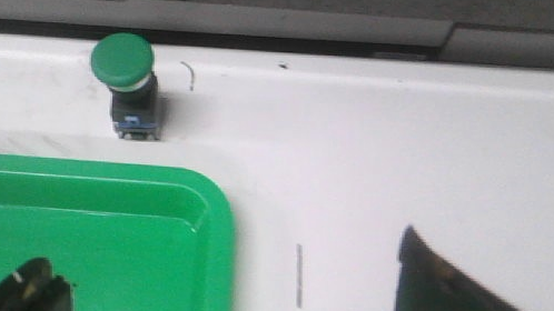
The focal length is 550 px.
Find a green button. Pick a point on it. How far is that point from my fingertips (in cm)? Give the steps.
Where the fingertips would meet: pixel (232, 293), depth ≈ 11.7 cm
Green button: pixel (124, 57), depth ≈ 32.1 cm
Ahead = object depth - fingertip depth = 32.1 - 11.7 = 20.4 cm
Right of the fingertips ≈ -5.8 cm
Down from the fingertips ≈ -8.3 cm
Straight-line distance = sqrt(ahead^2 + right^2 + down^2) = sqrt(20.4^2 + (-5.8)^2 + (-8.3)^2) = 22.8 cm
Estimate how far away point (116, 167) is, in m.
0.335
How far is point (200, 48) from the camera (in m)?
0.418
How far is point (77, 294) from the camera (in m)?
0.327
